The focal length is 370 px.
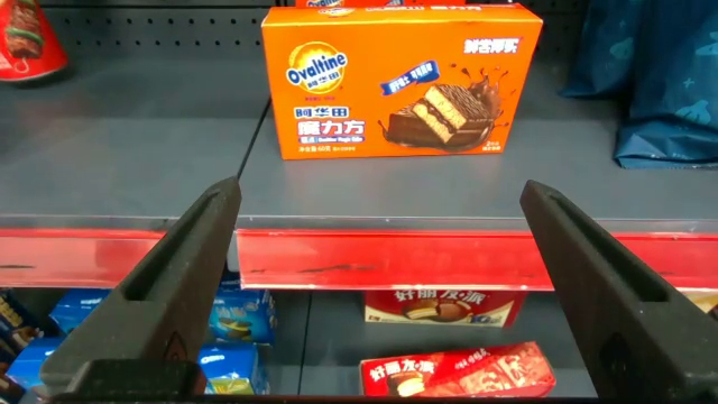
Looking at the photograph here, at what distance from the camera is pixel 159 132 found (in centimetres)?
33.8

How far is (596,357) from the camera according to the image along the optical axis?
8.6cm

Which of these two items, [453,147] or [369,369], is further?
[369,369]

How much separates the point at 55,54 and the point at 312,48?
1.058 ft

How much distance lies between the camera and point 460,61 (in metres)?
0.296

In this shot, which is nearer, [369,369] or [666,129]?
[666,129]

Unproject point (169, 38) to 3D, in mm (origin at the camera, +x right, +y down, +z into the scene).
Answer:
(-241, -209, 468)

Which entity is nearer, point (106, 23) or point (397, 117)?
point (397, 117)

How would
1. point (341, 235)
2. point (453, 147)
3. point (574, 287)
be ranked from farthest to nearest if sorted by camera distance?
point (453, 147) → point (341, 235) → point (574, 287)

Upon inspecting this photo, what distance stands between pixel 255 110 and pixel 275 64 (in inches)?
3.94

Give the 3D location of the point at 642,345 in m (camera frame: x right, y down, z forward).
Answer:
(0.056, 0.028, 0.071)

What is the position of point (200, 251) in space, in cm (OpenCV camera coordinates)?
(-3.9, 1.3, 9.0)

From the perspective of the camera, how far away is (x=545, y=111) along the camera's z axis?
14.86 inches

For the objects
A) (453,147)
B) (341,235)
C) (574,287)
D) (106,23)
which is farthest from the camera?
(106,23)

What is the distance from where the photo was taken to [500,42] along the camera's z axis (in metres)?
0.287

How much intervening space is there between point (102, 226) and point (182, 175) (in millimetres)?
66

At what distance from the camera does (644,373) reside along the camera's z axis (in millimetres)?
71

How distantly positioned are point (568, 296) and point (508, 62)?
25.3 cm

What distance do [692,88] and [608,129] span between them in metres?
0.069

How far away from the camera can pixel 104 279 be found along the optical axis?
0.251 meters

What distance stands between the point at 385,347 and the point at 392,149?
36.0cm

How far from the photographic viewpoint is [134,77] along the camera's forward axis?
16.59 inches

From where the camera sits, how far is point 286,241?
253mm
